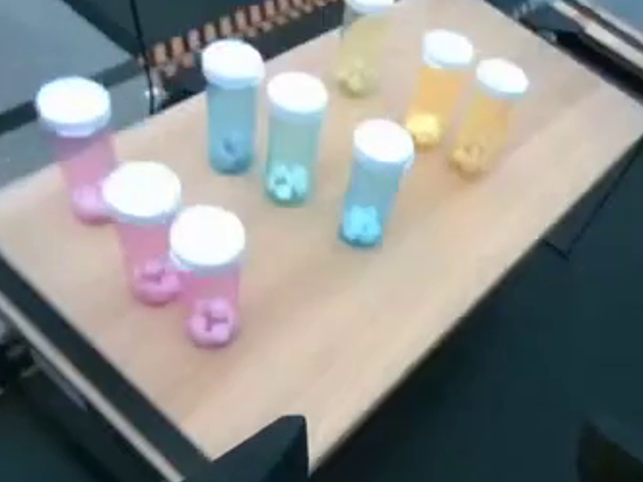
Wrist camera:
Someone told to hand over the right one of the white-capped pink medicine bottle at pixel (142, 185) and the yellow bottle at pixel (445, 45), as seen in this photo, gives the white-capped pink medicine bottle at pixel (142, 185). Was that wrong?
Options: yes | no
yes
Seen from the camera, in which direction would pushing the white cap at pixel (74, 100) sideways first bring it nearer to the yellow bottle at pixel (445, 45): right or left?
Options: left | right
right
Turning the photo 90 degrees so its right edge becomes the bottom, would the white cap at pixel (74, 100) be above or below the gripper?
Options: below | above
above
